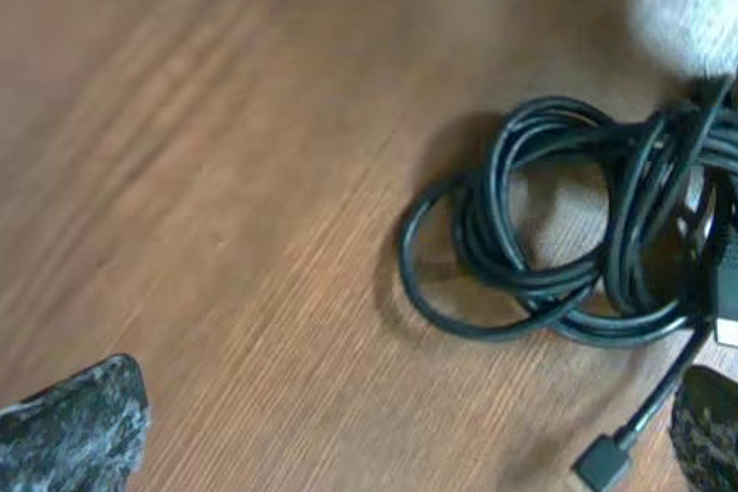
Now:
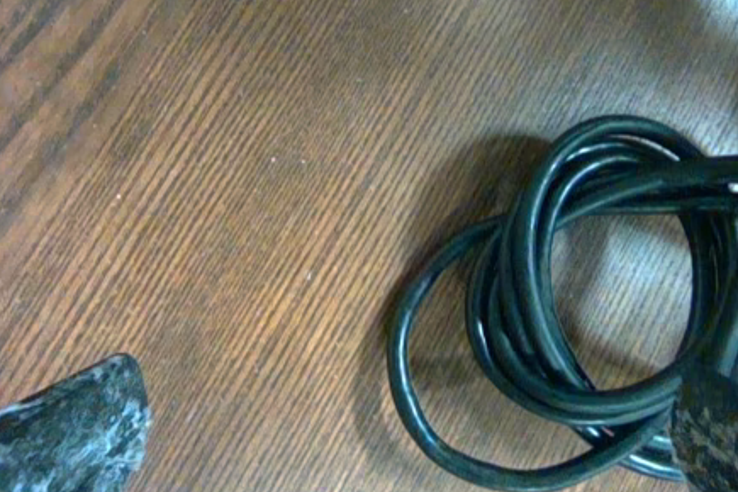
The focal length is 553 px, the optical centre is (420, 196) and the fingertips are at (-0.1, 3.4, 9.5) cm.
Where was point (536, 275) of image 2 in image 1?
[497, 195]
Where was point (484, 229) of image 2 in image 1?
[465, 172]
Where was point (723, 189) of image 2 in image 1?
[625, 143]
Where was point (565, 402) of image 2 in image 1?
[515, 278]
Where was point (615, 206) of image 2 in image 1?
[550, 154]
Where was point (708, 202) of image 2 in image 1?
[614, 153]
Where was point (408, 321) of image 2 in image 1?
[412, 228]
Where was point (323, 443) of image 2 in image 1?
[350, 313]
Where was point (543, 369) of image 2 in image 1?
[500, 258]
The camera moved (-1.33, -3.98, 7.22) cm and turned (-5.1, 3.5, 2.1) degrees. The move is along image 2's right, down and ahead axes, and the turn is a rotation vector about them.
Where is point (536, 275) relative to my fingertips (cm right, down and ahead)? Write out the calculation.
Match in image 1: (497, 195)
Lens distortion: small
Without the rotation = (497, 195) rotated by (5.1, -3.5, -2.1) degrees = (462, 144)
Disparity in y = 144 − 275 = -131 px
Pixels from centre = 144 − 196 = -52 px
Depth = (focal length × move down − pixels from centre × move ahead) / disparity = (553 × (-3.98) − (-52) × 7.22) / (-131) = (-2200.94 − (-375.44)) / (-131) = -1825.5 / (-131) = 13.9 cm
Right of the camera = (x − centre x) × depth / focal length = (536 − 420) × 13.9 / 553 = 2.9 cm
Down from the camera = (y − centre y) × depth / focal length = (275 − 196) × 13.9 / 553 = 2.0 cm
Offset = (right, down, depth) − fingertips = (2.9, 2.0, 13.9) − (-0.1, 3.4, 9.5) = (3.0, -1.4, 4.4) cm
Between the fingers? no
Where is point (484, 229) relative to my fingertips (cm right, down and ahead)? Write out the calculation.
Match in image 1: (465, 172)
Lens distortion: small
Without the rotation = (465, 172) rotated by (5.1, -3.5, -2.1) degrees = (430, 121)
Disparity in y = 121 − 229 = -108 px
Pixels from centre = 121 − 196 = -75 px
Depth = (focal length × move down − pixels from centre × move ahead) / disparity = (553 × (-3.98) − (-75) × 7.22) / (-108) = (-2200.94 − (-541.5)) / (-108) = -1659.44 / (-108) = 15.4 cm
Right of the camera = (x − centre x) × depth / focal length = (484 − 420) × 15.4 / 553 = 1.8 cm
Down from the camera = (y − centre y) × depth / focal length = (229 − 196) × 15.4 / 553 = 0.9 cm
Offset = (right, down, depth) − fingertips = (1.8, 0.9, 15.4) − (-0.1, 3.4, 9.5) = (1.9, -2.5, 5.9) cm
Between the fingers? no
